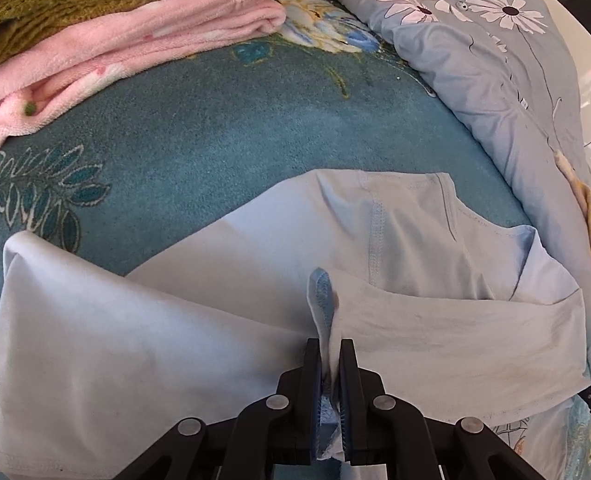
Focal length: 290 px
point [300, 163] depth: 17.7 centimeters
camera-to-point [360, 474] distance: 10.3 centimeters
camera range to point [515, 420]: 14.3 centimeters
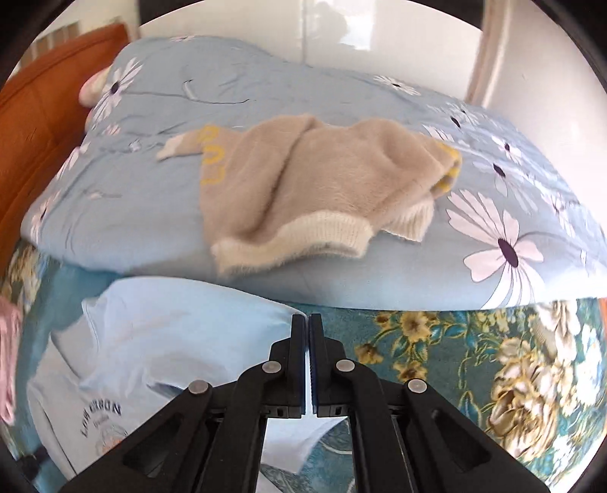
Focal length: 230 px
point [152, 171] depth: 36.0 centimeters
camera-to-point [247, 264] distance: 21.8 centimeters
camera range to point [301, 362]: 8.9 centimeters
